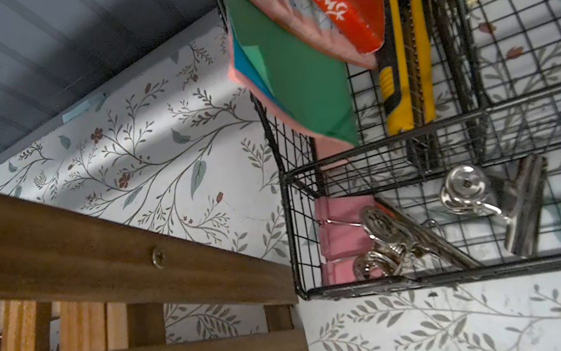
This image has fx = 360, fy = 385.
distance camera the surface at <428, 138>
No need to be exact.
The z-distance from the camera to the surface at <428, 138> is 23 centimeters.

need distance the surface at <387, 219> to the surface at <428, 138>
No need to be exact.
The actual distance between the surface at <387, 219> and the surface at <428, 138> is close to 5 centimeters.

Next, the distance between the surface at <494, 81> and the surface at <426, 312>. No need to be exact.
The distance from the surface at <494, 81> to the surface at <426, 312> is 14 centimeters.

